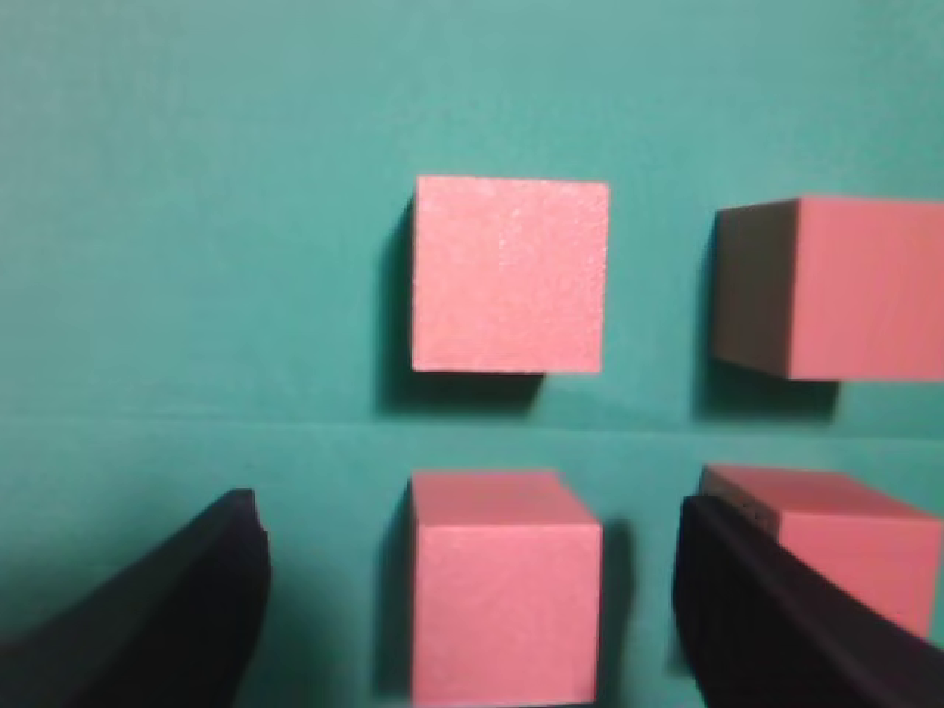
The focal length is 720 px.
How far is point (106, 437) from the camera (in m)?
0.134
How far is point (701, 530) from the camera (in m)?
0.106
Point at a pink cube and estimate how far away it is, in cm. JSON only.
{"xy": [509, 546], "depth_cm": 11.3}
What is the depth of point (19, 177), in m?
0.130
